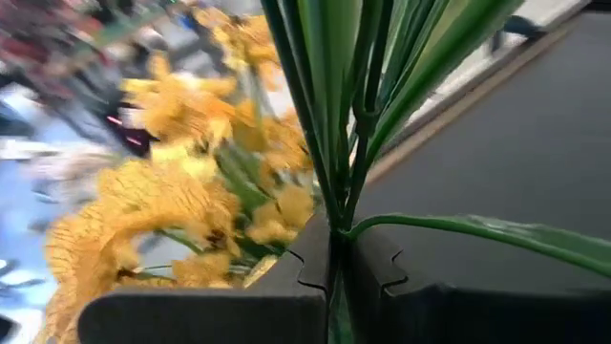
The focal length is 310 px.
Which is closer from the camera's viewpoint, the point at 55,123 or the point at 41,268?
the point at 41,268

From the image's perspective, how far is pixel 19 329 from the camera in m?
1.804

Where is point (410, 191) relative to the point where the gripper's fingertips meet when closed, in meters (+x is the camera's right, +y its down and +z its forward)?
(0.136, 0.004, 0.326)

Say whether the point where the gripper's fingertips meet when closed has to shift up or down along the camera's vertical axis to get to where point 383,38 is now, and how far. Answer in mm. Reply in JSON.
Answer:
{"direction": "up", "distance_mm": 53}

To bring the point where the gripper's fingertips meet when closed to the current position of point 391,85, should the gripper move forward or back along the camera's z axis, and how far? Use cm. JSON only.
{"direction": "back", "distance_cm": 2.6}

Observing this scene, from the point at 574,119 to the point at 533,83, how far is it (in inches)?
4.14

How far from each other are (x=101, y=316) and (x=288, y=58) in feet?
0.209

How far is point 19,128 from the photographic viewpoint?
9.945ft

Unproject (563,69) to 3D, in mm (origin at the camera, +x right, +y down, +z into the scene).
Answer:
(419, -173, 500)

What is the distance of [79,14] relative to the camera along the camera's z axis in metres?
2.697

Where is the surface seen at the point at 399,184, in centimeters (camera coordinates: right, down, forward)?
(13.4, 1.5, 45.2)

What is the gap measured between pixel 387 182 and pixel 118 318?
449mm

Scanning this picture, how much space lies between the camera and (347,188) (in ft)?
0.312

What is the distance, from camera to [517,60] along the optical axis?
0.550 meters

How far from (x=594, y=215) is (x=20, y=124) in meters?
4.167

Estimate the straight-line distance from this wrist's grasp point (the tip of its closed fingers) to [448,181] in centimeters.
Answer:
36.7

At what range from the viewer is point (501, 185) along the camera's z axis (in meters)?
0.394

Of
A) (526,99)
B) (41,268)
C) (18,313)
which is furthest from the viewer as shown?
(41,268)

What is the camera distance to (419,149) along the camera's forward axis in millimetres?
486

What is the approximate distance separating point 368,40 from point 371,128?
22 mm

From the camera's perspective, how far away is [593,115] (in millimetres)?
421

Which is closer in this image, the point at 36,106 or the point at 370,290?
the point at 370,290

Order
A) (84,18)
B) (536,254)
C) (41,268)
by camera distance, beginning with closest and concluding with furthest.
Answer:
(536,254), (41,268), (84,18)

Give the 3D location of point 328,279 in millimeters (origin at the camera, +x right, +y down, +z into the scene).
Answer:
(5, 23, 69)

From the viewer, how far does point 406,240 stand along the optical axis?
15.27 inches

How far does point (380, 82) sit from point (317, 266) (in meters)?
0.050

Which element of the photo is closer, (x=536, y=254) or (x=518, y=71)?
(x=536, y=254)
